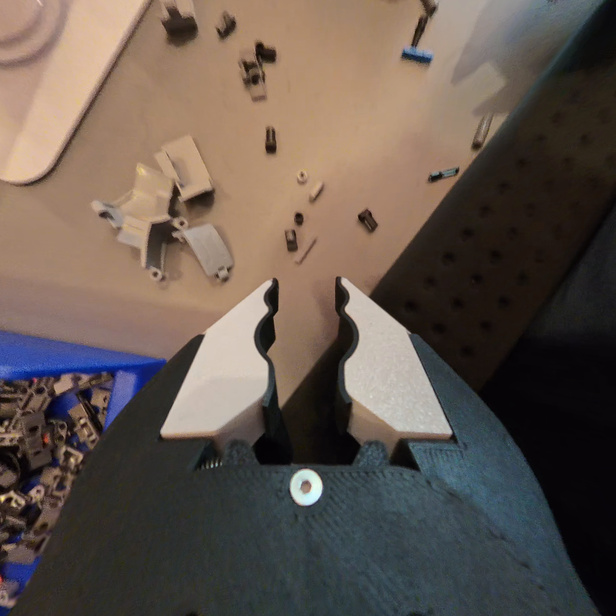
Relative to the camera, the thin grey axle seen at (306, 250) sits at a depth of 19.5 centimeters.
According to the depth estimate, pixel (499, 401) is 18.5 centimeters from the camera.
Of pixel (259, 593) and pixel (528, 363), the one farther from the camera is pixel (528, 363).
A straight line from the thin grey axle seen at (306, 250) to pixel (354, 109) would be 11.8 centimeters long.
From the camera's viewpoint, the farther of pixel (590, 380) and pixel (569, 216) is pixel (569, 216).
